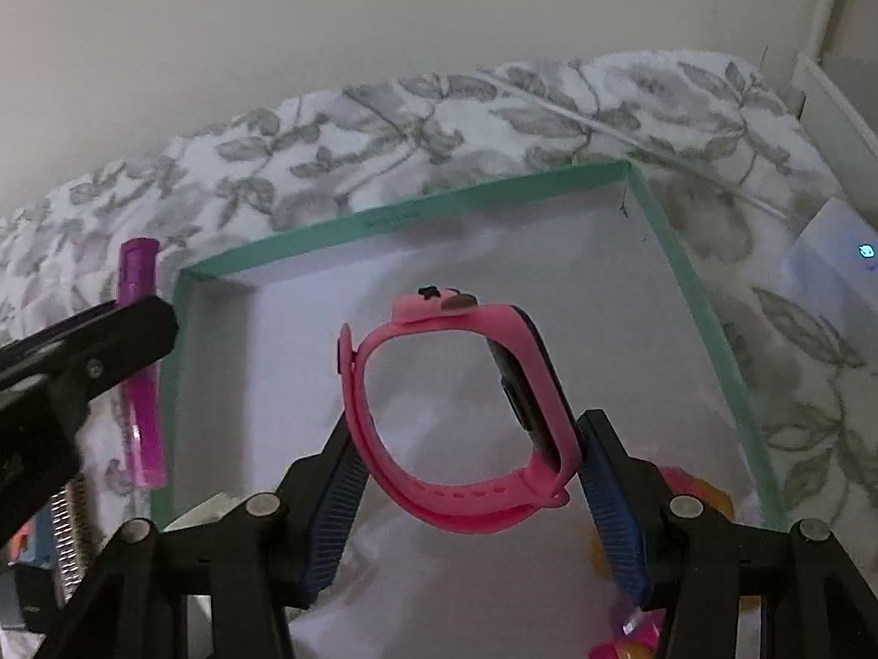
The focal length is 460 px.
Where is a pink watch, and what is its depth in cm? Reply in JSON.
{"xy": [488, 506], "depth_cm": 10.9}
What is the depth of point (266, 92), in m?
0.317
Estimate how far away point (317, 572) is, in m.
0.068
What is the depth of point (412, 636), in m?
0.130
